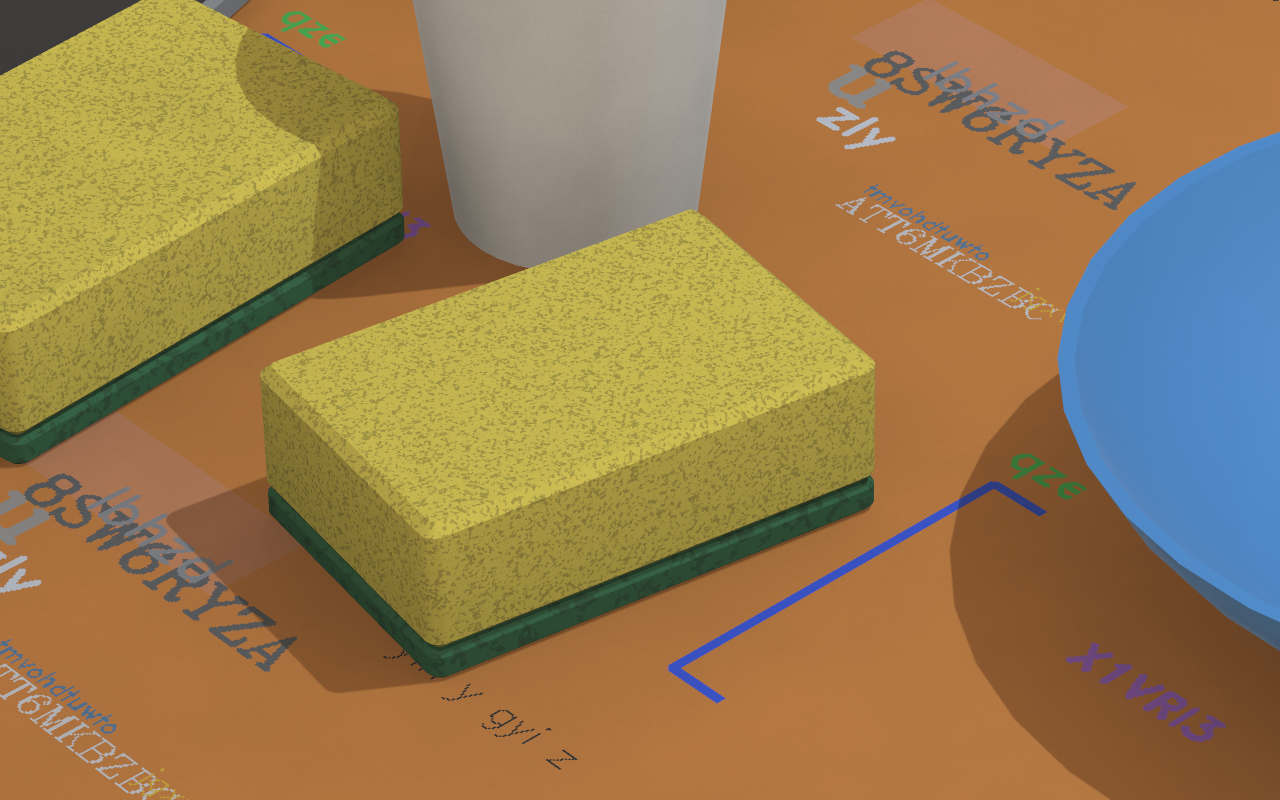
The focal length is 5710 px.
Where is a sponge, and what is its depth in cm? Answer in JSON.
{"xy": [567, 440], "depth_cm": 99.3}
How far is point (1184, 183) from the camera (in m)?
1.043
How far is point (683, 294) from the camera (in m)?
1.029
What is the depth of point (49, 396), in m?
1.042
